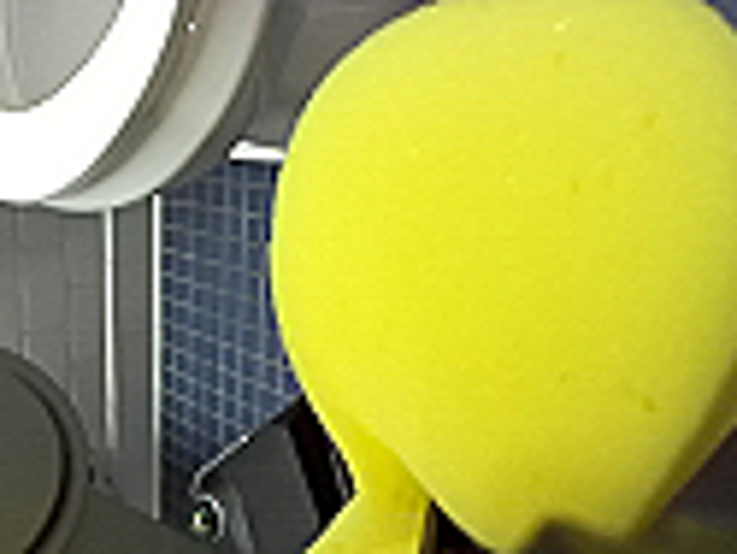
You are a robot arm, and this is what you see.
the surface at (221,397) distance from viewpoint (cm):
108.1
measured distance the surface at (97,185) to the surface at (191,309) (cm):
70.9
distance the surface at (97,297) to the surface at (150,274) (cm):
12.5
closest between the surface at (97,185) and the surface at (97,297):
surface at (97,185)
